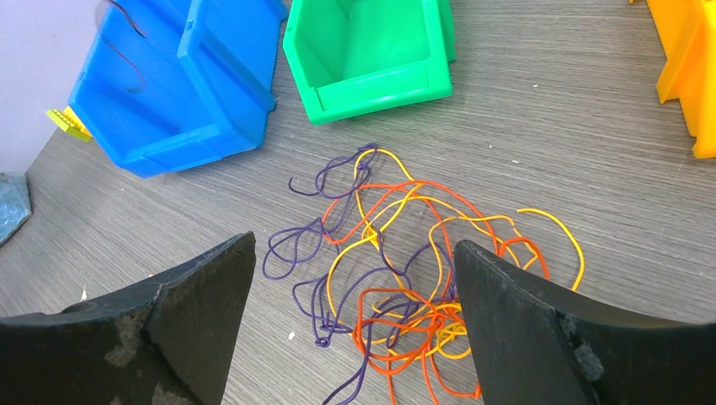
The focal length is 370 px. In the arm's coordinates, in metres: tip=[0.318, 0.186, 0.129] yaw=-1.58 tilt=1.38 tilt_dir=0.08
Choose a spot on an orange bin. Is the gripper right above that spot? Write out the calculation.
Orange bin: at (697, 46)
Going straight down, the gripper lands at: (425, 301)
Offset right in the image ≈ 0.162 m
Offset up in the image ≈ 0.101 m
Image right, in the arm's axes = (cos(yaw), sin(yaw)) = (cos(-1.58), sin(-1.58)) = (-0.009, -1.000)
Image up, in the arm's axes = (-sin(yaw), cos(yaw)) = (1.000, -0.009)
Move = offset right * image right + offset up * image up = 0.162 * (-0.009, -1.000) + 0.101 * (1.000, -0.009) = (0.100, -0.163) m
Target = tip + move = (0.318, 0.186) + (0.100, -0.163) = (0.418, 0.023) m
Distance to move = sqrt(0.100^2 + (-0.163)^2) = 0.191 m
Lined up (within 0.02 m)? 0.191 >= 0.02, so no
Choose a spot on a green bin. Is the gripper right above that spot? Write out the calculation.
Green bin: at (369, 48)
Going straight down, the gripper lands at: (425, 301)
Offset right in the image ≈ -0.033 m
Offset up in the image ≈ 0.243 m
Image right, in the arm's axes = (cos(yaw), sin(yaw)) = (cos(-1.58), sin(-1.58)) = (-0.009, -1.000)
Image up, in the arm's axes = (-sin(yaw), cos(yaw)) = (1.000, -0.009)
Move = offset right * image right + offset up * image up = -0.033 * (-0.009, -1.000) + 0.243 * (1.000, -0.009) = (0.243, 0.031) m
Target = tip + move = (0.318, 0.186) + (0.243, 0.031) = (0.561, 0.217) m
Distance to move = sqrt(0.243^2 + 0.031^2) = 0.245 m
Lined up (within 0.02 m)? 0.245 >= 0.02, so no
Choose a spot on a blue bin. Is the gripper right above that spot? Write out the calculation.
Blue bin: at (172, 117)
Going straight down, the gripper lands at: (425, 301)
Offset right in the image ≈ -0.273 m
Offset up in the image ≈ 0.226 m
Image right, in the arm's axes = (cos(yaw), sin(yaw)) = (cos(-1.58), sin(-1.58)) = (-0.009, -1.000)
Image up, in the arm's axes = (-sin(yaw), cos(yaw)) = (1.000, -0.009)
Move = offset right * image right + offset up * image up = -0.273 * (-0.009, -1.000) + 0.226 * (1.000, -0.009) = (0.228, 0.271) m
Target = tip + move = (0.318, 0.186) + (0.228, 0.271) = (0.546, 0.457) m
Distance to move = sqrt(0.228^2 + 0.271^2) = 0.354 m
Lined up (within 0.02 m)? 0.354 >= 0.02, so no
